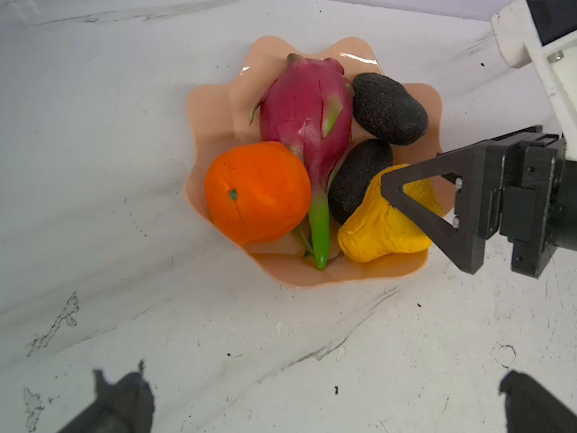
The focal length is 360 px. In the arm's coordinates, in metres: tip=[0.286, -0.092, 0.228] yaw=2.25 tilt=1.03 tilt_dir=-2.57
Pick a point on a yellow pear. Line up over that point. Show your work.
Yellow pear: pixel (387, 226)
Going straight down, the gripper lands at: (287, 416)
Gap right in the image ≈ 0.055 m
Gap up in the image ≈ 0.101 m
Image right, in the arm's axes = (cos(yaw), sin(yaw)) = (cos(2.25), sin(2.25)) = (-0.628, 0.778)
Image up, in the arm's axes = (-sin(yaw), cos(yaw)) = (-0.778, -0.628)
Move = gap right × image right + gap up × image up = 0.055 × (-0.628, 0.778) + 0.101 × (-0.778, -0.628) = (-0.113, -0.021) m
Target = tip + move = (0.286, -0.092) + (-0.113, -0.021) = (0.173, -0.113) m
Length of the move = √((-0.113)² + (-0.021)²) = 0.115 m
Lined up already (within 0.02 m)? 0.115 ≥ 0.02, so no
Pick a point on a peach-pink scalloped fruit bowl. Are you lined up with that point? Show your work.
Peach-pink scalloped fruit bowl: pixel (217, 99)
Going straight down, the gripper lands at: (287, 416)
Gap right in the image ≈ -0.083 m
Gap up in the image ≈ 0.235 m
Image right, in the arm's axes = (cos(yaw), sin(yaw)) = (cos(2.25), sin(2.25)) = (-0.628, 0.778)
Image up, in the arm's axes = (-sin(yaw), cos(yaw)) = (-0.778, -0.628)
Move = gap right × image right + gap up × image up = -0.083 × (-0.628, 0.778) + 0.235 × (-0.778, -0.628) = (-0.131, -0.212) m
Target = tip + move = (0.286, -0.092) + (-0.131, -0.212) = (0.155, -0.304) m
Length of the move = √((-0.131)² + (-0.212)²) = 0.249 m
Lined up (within 0.02 m)? 0.249 ≥ 0.02, so no
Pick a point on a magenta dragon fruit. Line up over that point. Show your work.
Magenta dragon fruit: pixel (307, 111)
Going straight down, the gripper lands at: (287, 416)
Gap right in the image ≈ -0.002 m
Gap up in the image ≈ 0.202 m
Image right, in the arm's axes = (cos(yaw), sin(yaw)) = (cos(2.25), sin(2.25)) = (-0.628, 0.778)
Image up, in the arm's axes = (-sin(yaw), cos(yaw)) = (-0.778, -0.628)
Move = gap right × image right + gap up × image up = -0.002 × (-0.628, 0.778) + 0.202 × (-0.778, -0.628) = (-0.156, -0.128) m
Target = tip + move = (0.286, -0.092) + (-0.156, -0.128) = (0.130, -0.220) m
Length of the move = √((-0.156)² + (-0.128)²) = 0.202 m
Lined up already (within 0.02 m)? 0.202 ≥ 0.02, so no
